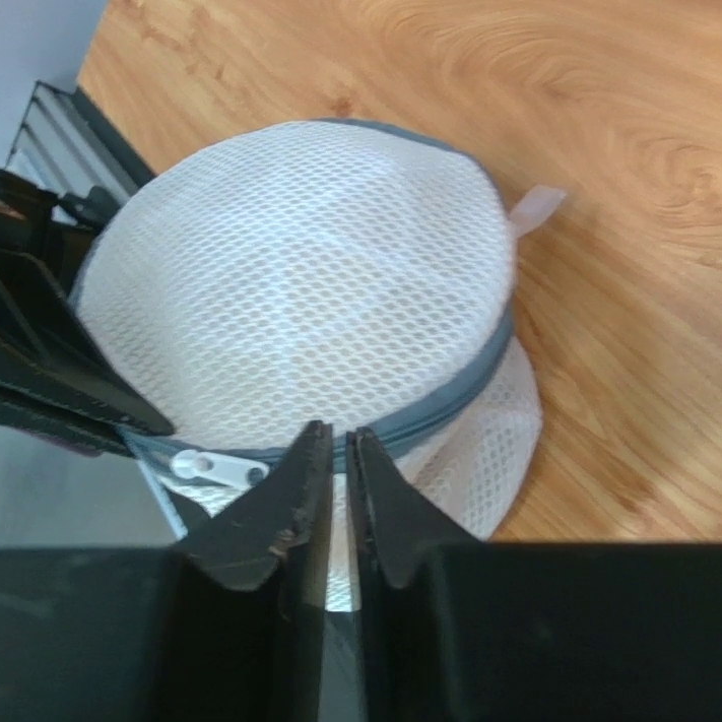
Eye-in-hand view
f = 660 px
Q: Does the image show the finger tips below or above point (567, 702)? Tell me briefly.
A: The finger tips appear above point (567, 702) in the image.
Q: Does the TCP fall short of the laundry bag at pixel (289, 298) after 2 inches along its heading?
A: yep
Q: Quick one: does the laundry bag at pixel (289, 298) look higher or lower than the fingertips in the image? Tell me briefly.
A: In the image, the laundry bag at pixel (289, 298) appears higher than the fingertips.
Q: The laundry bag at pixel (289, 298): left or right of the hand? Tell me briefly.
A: My answer: left.
